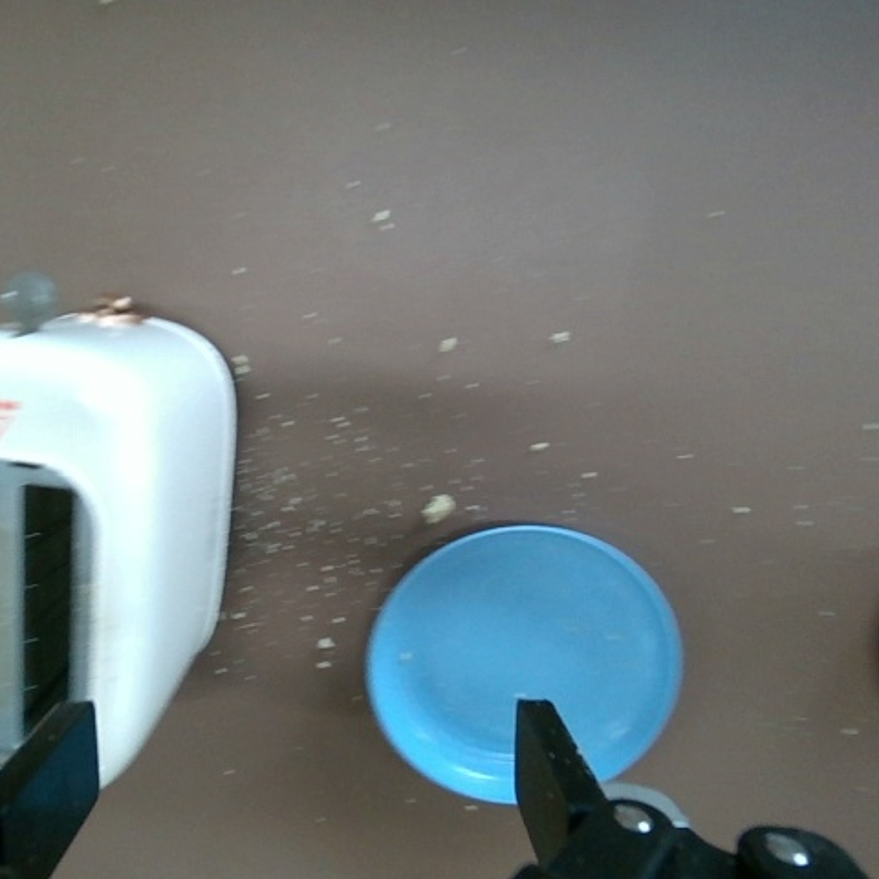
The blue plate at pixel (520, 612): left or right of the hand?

To center on the blue plate at pixel (520, 612), the arm must translate right.

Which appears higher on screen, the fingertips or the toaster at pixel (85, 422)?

The toaster at pixel (85, 422) is higher in the picture.

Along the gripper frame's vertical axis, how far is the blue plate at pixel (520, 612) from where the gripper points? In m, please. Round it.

The up/down move of the end effector in its own frame that lines it up with the blue plate at pixel (520, 612) is 0.07 m down.

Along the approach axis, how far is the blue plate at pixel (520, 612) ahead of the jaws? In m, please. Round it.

The forward offset of the blue plate at pixel (520, 612) from the gripper's fingertips along the approach axis is 0.30 m.

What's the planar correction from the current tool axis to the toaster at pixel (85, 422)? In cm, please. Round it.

The in-plane displacement from the gripper axis to the toaster at pixel (85, 422) amounts to 10 cm to the left and 6 cm up.

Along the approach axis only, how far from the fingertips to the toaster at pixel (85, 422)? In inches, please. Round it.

Along where the gripper points, the separation between its tips and the toaster at pixel (85, 422) is 5 in.

